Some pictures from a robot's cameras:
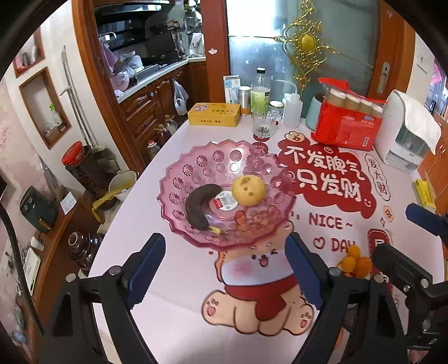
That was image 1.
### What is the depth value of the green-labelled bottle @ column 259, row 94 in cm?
It's 52.5 cm away.

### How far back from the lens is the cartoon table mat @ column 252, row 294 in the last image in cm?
The camera is 26.6 cm from the cartoon table mat @ column 252, row 294 in the last image.

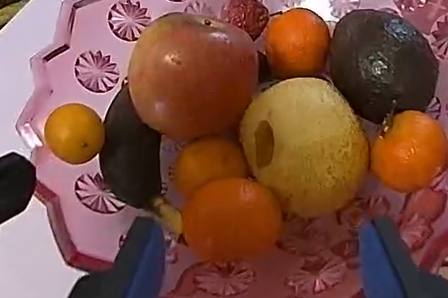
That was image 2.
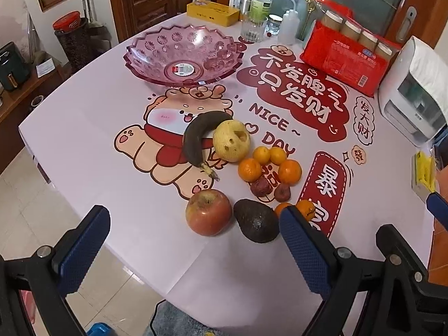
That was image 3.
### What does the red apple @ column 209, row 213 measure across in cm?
Roughly 6.8 cm.

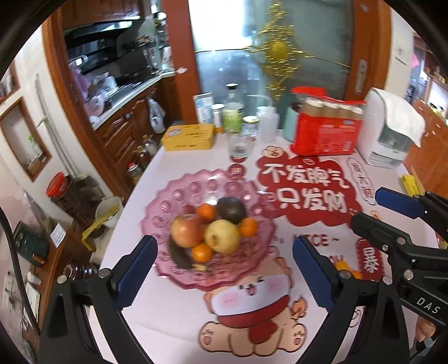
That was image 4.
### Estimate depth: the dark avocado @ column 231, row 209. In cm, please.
About 34.7 cm from the camera.

